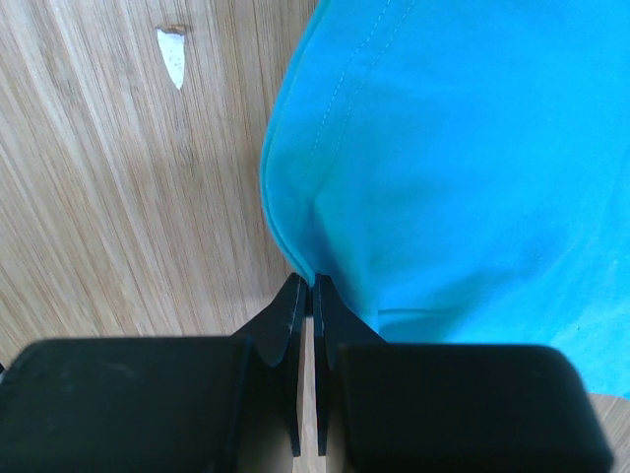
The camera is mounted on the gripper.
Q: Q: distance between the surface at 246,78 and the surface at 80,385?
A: 3.9 inches.
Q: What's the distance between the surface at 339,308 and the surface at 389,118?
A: 2.4 inches.
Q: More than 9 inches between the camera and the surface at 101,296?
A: No.
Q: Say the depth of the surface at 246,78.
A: 4.4 inches.
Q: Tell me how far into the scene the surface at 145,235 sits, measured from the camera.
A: 5.3 inches.
